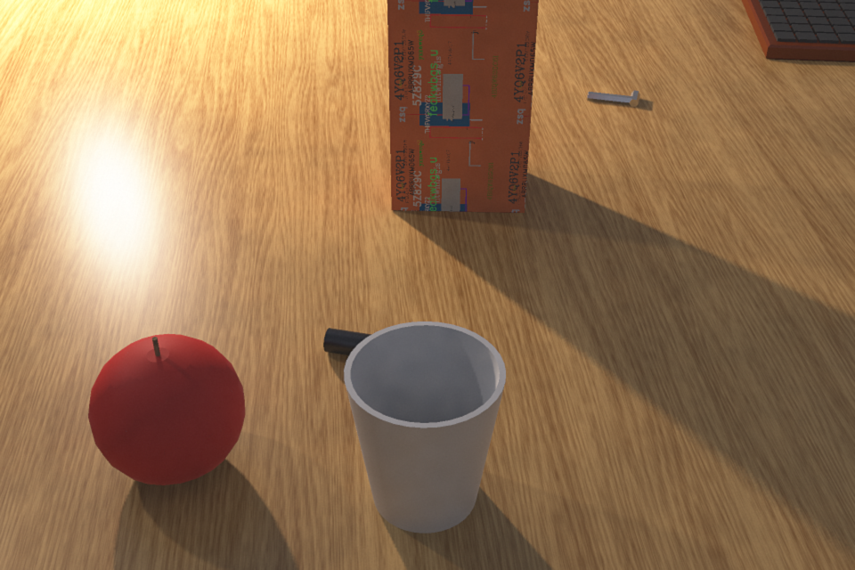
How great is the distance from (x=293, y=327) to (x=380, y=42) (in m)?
0.429

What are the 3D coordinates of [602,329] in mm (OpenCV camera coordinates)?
(106, 27, 641)

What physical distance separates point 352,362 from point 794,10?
711 millimetres

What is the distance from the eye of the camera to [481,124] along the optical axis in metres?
0.706

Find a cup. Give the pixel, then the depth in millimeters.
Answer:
[425, 388], 530 millimeters

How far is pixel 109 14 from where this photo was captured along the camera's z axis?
1.040 metres

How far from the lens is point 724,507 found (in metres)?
0.526

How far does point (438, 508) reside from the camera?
0.499 meters

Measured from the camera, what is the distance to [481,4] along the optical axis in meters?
0.657

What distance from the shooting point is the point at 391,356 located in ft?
1.694

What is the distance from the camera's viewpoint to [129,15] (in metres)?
1.038

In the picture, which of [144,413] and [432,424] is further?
[144,413]

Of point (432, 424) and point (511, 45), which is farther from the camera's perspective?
point (511, 45)

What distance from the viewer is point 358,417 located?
1.562 ft

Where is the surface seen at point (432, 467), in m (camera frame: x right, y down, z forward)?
(0.002, 0.082, 0.475)

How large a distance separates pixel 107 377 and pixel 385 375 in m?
0.133

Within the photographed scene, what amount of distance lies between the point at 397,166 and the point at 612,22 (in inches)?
15.72

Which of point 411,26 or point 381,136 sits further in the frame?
point 381,136
